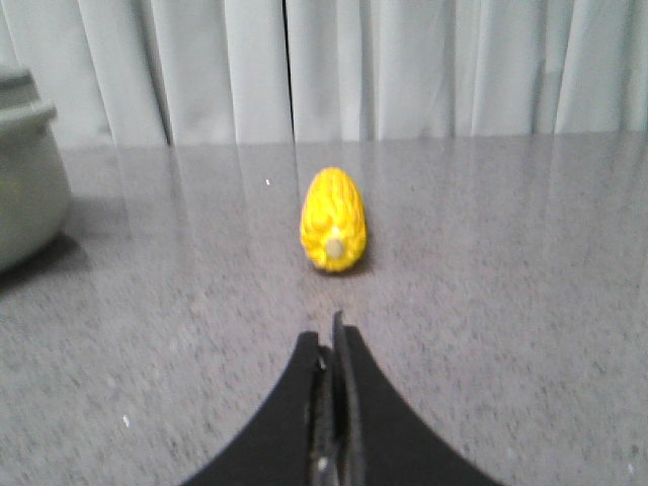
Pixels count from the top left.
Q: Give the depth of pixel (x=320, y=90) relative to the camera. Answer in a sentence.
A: The distance from the camera to pixel (x=320, y=90) is 73.6 cm.
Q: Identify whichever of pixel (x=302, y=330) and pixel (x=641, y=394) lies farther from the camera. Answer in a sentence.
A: Out of pixel (x=302, y=330) and pixel (x=641, y=394), the one further from the camera is pixel (x=302, y=330).
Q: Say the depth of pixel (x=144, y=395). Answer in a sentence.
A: The estimated depth of pixel (x=144, y=395) from the camera is 25.9 cm.
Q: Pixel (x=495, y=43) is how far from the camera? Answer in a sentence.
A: The distance from the camera to pixel (x=495, y=43) is 68.6 cm.
